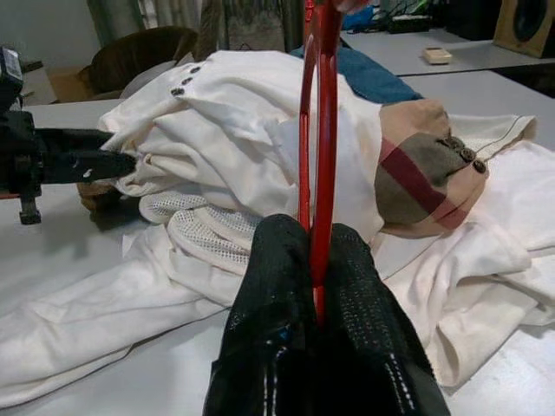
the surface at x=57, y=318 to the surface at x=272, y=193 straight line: 17.1 cm
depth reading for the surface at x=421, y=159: 23.7 cm
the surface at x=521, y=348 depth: 20.8 cm
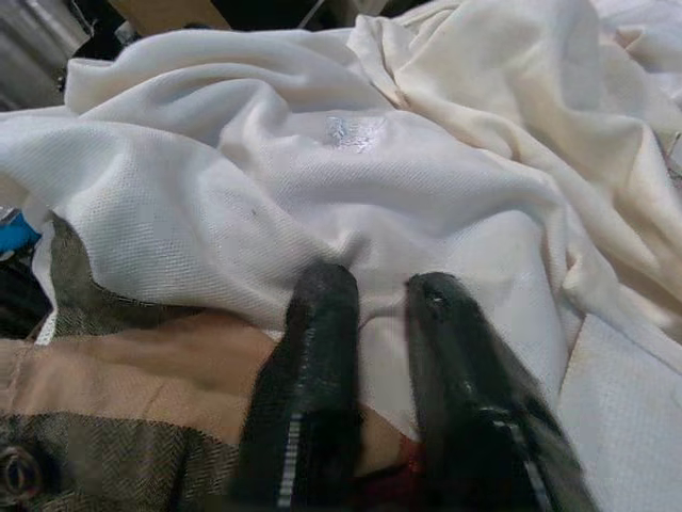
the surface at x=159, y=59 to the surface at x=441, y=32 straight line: 9.8 cm
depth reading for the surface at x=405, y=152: 12.1 cm
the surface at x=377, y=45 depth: 19.1 cm
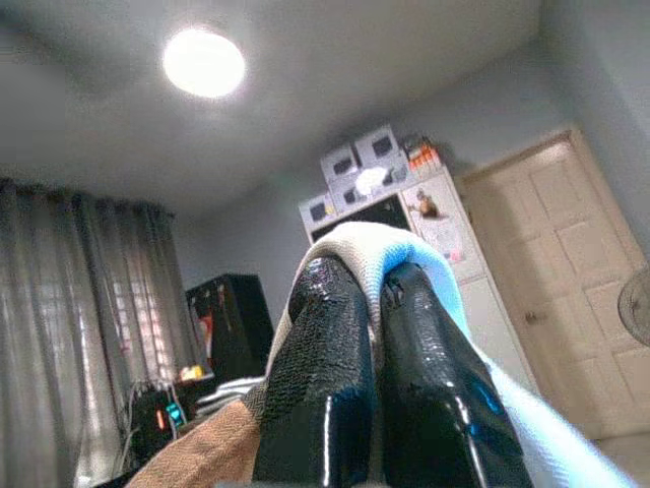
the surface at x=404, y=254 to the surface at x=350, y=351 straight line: 3.5 cm
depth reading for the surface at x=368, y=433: 6.1 cm
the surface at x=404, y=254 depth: 9.1 cm
